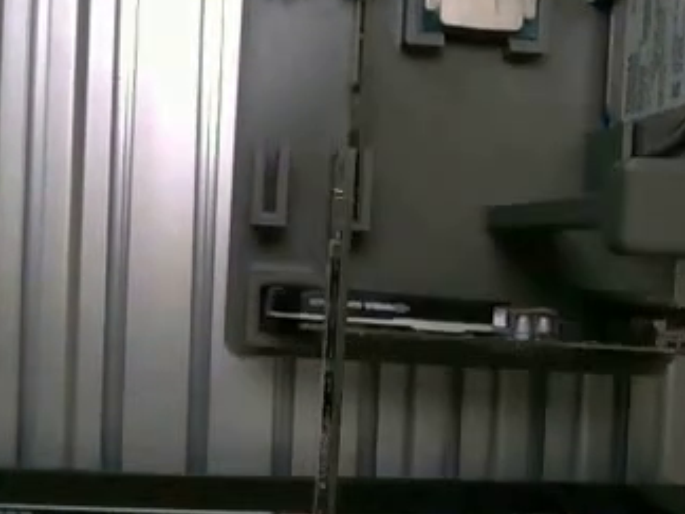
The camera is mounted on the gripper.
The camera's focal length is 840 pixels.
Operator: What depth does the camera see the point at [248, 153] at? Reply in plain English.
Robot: Depth: 14.7 inches.
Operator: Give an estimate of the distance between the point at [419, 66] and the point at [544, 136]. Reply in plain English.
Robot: Around 2.6 inches.
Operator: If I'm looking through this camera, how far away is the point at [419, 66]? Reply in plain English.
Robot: Depth: 15.1 inches.
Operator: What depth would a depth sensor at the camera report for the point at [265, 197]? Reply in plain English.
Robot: That's 14.3 inches.
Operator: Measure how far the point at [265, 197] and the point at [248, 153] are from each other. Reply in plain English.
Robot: Looks like 1.0 inches.
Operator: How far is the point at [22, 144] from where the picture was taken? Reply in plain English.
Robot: The depth is 14.5 inches.
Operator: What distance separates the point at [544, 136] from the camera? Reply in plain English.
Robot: Roughly 15.5 inches from the viewpoint.
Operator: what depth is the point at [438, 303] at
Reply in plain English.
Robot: 12.5 inches or so.
